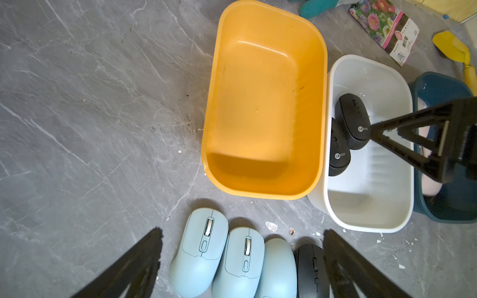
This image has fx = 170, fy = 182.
nearest to gripper (the light blue mouse at (196, 261) | the white bin at (366, 198)): light blue mouse
the yellow bin at (264, 126) along-axis offset from the fingertips (inches): 7.9
distance from camera to the black mouse at (350, 109) (inches): 11.2
